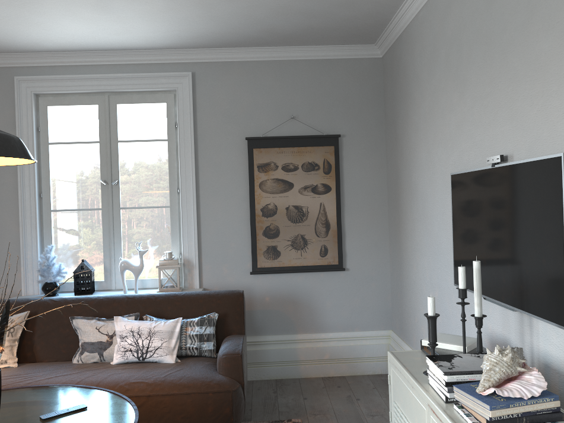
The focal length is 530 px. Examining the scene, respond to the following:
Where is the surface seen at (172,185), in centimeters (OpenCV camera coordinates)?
(-92, -21, 440)

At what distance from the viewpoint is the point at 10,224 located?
170 inches

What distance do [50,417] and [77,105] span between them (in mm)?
2742

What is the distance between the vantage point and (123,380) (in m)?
3.12

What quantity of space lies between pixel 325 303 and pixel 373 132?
1496 mm

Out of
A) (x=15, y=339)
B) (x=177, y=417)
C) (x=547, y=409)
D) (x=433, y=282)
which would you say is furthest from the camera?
(x=15, y=339)

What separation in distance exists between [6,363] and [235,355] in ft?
5.06

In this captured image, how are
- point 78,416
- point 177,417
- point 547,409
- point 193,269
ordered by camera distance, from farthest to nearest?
point 193,269, point 177,417, point 78,416, point 547,409

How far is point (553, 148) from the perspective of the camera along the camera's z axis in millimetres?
1906

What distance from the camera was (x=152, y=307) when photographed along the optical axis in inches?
148

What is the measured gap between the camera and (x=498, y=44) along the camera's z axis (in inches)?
90.8

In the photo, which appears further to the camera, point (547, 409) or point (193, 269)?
point (193, 269)

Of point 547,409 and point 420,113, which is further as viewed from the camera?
point 420,113

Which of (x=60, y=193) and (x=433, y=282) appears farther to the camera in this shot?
(x=60, y=193)

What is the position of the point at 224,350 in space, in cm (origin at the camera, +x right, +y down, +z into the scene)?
(-36, 87, 331)

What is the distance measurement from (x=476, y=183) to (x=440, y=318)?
1.05 m

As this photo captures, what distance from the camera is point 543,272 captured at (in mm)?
1935

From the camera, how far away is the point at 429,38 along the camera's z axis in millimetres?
3211

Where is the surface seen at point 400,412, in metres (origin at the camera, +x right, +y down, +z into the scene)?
(0.49, 0.82, 2.16)

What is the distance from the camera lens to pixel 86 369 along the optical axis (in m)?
3.31

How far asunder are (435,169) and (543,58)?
1.30 metres

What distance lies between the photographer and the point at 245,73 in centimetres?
438

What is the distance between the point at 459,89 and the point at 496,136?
50cm
